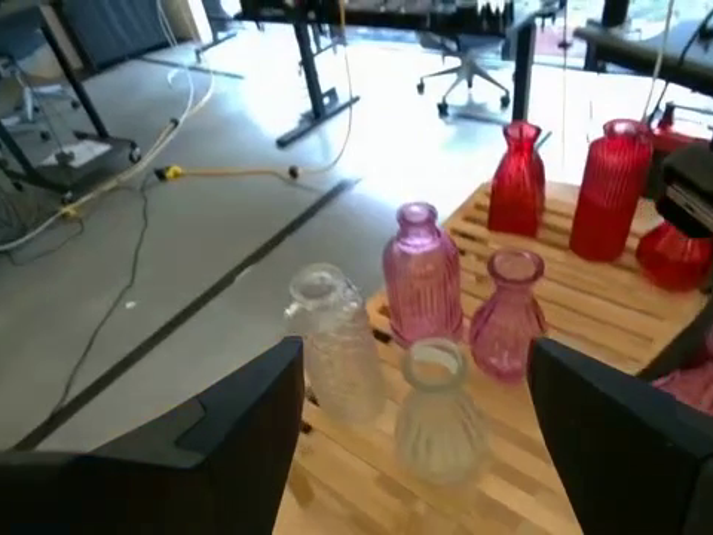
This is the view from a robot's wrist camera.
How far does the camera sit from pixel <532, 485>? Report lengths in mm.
317 mm
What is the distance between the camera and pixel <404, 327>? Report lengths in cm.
40.3 cm
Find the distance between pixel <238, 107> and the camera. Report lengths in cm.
352.9 cm
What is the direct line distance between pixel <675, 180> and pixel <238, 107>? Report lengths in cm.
362.3 cm
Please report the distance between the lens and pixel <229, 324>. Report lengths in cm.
191.4 cm
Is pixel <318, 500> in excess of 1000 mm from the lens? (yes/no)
No
